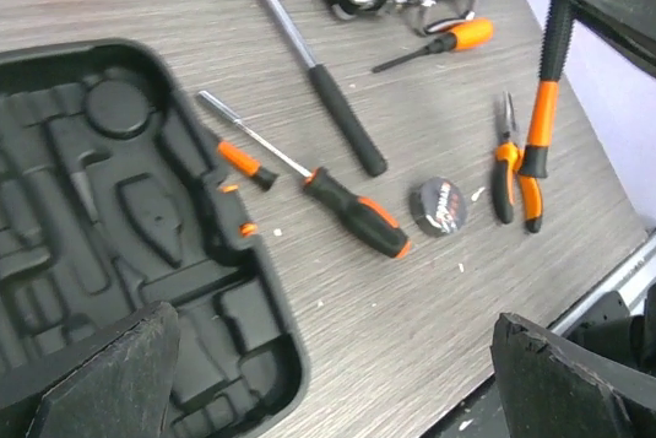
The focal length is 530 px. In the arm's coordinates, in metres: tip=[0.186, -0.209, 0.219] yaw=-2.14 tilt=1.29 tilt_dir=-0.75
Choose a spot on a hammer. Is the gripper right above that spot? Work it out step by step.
Hammer: at (318, 74)
Where the gripper would land: (153, 396)
Offset right in the picture ≈ 0.097 m
Offset up in the picture ≈ 0.271 m
Picture right, in the arm's axes = (cos(yaw), sin(yaw)) = (cos(-2.14), sin(-2.14)) = (-0.539, -0.842)
Picture up, in the arm's axes = (-sin(yaw), cos(yaw)) = (0.842, -0.539)
Move = offset right × picture right + offset up × picture up = 0.097 × (-0.539, -0.842) + 0.271 × (0.842, -0.539) = (0.176, -0.228) m
Goal = tip + move = (0.186, -0.209) + (0.176, -0.228) = (0.362, -0.437) m
Distance to move = √(0.176² + (-0.228)²) = 0.288 m
Lined up (within 0.02 m)? 0.288 ≥ 0.02, so no
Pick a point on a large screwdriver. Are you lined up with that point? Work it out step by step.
Large screwdriver: at (366, 220)
Where the gripper would land: (153, 396)
Offset right in the picture ≈ 0.136 m
Offset up in the picture ≈ 0.139 m
Picture right, in the arm's axes = (cos(yaw), sin(yaw)) = (cos(-2.14), sin(-2.14)) = (-0.539, -0.842)
Picture up, in the arm's axes = (-sin(yaw), cos(yaw)) = (0.842, -0.539)
Move = offset right × picture right + offset up × picture up = 0.136 × (-0.539, -0.842) + 0.139 × (0.842, -0.539) = (0.044, -0.189) m
Goal = tip + move = (0.186, -0.209) + (0.044, -0.189) = (0.230, -0.398) m
Distance to move = √(0.044² + (-0.189)²) = 0.194 m
Lined up (within 0.02 m)? 0.194 ≥ 0.02, so no
